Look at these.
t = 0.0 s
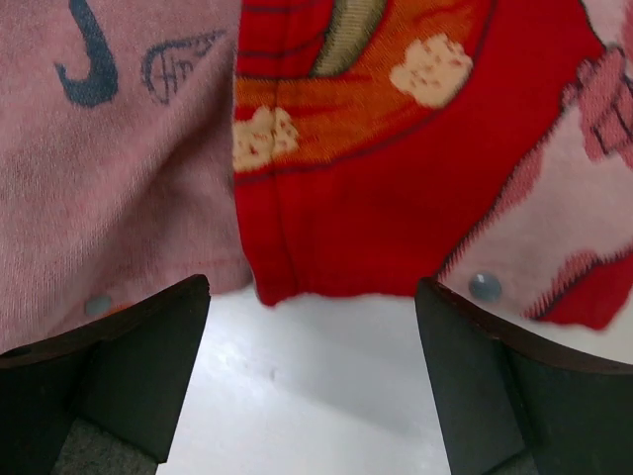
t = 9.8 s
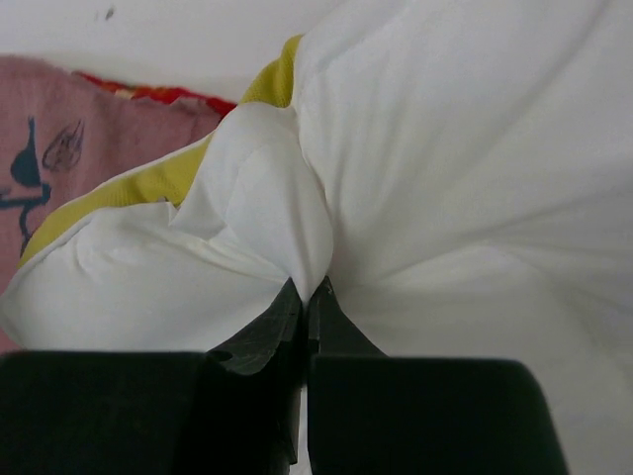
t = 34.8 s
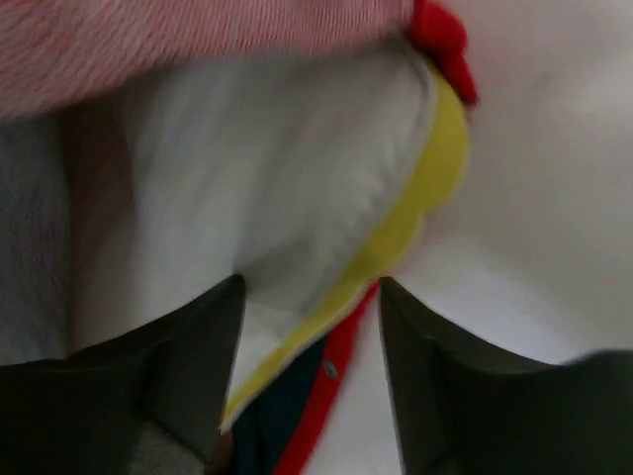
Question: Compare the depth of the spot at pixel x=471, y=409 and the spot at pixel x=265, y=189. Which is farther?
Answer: the spot at pixel x=265, y=189

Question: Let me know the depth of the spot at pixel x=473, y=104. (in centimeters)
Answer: roughly 16.4 cm

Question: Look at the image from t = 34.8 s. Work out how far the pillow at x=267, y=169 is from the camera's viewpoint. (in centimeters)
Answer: roughly 13.8 cm

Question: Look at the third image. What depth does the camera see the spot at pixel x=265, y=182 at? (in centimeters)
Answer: roughly 13.8 cm

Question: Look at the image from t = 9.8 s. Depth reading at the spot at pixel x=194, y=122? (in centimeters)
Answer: roughly 33.7 cm

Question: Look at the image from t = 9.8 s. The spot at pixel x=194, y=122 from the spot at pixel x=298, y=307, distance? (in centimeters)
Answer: roughly 27.9 cm

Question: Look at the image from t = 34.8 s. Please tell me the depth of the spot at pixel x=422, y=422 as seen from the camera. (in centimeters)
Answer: roughly 8.2 cm

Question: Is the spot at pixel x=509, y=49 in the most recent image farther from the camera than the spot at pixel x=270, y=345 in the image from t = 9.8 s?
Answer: yes

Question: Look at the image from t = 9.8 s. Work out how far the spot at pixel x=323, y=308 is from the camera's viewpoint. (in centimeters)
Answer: roughly 10.6 cm

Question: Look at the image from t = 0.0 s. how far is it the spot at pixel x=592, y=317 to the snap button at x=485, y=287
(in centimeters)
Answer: roughly 4.8 cm

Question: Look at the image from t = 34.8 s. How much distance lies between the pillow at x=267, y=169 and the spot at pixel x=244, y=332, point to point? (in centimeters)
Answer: roughly 6.3 cm

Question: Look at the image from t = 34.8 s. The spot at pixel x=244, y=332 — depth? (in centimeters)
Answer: roughly 15.2 cm

